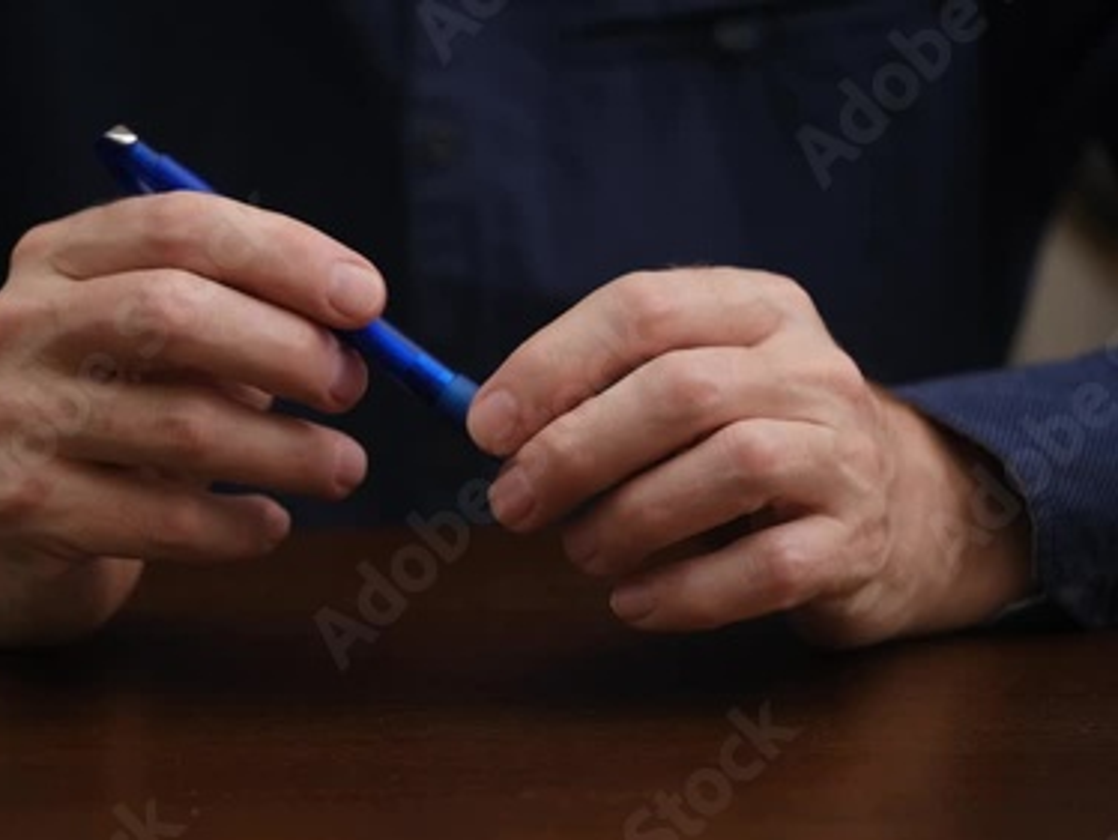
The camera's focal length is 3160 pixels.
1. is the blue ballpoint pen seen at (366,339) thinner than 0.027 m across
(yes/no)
Yes.
